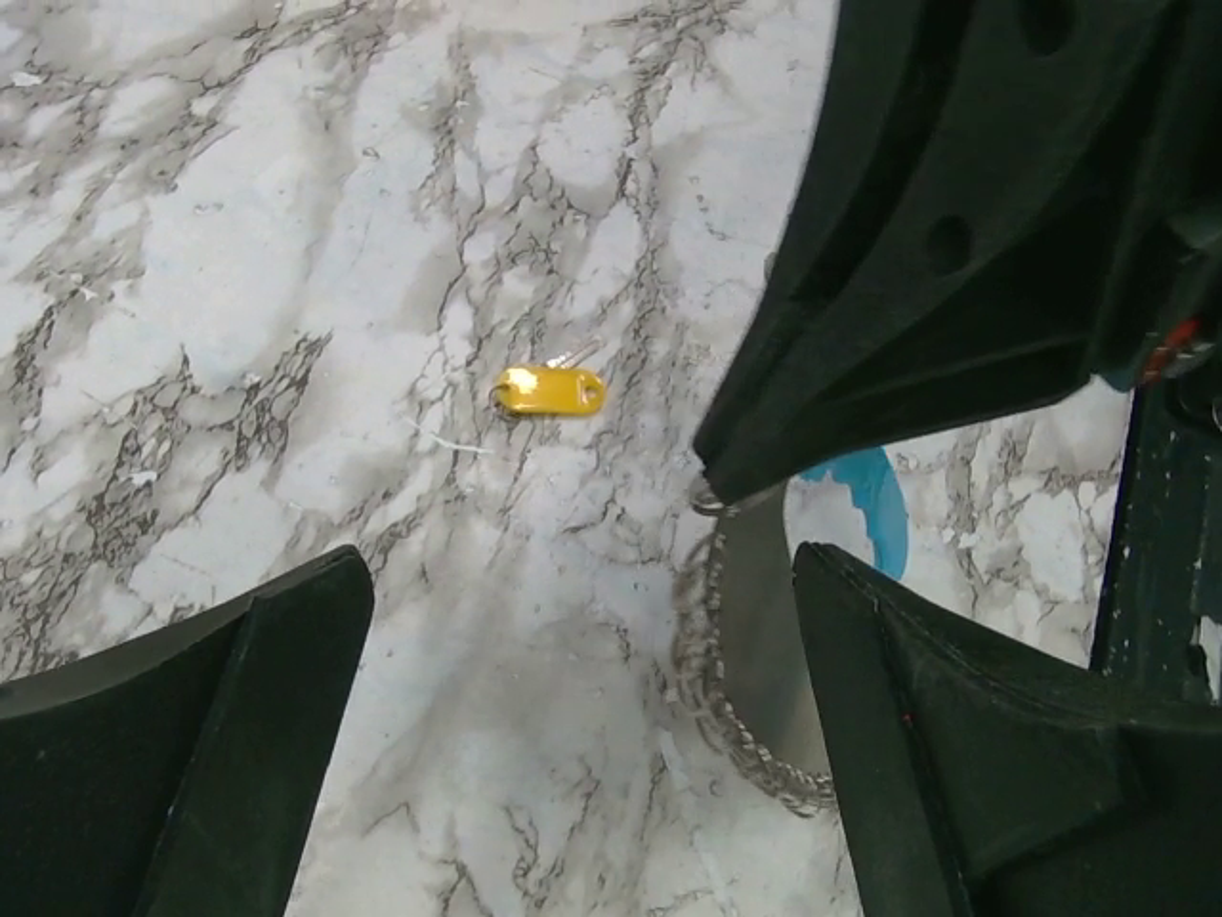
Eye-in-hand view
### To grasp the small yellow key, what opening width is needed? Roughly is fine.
I'd estimate 2 centimetres.

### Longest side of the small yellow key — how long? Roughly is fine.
My estimate is 5 centimetres.

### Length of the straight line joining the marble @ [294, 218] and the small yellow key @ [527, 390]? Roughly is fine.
I'd say 14 centimetres.

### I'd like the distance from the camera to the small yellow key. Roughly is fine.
Looks like 33 centimetres.

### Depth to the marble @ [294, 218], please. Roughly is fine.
It's 34 centimetres away.

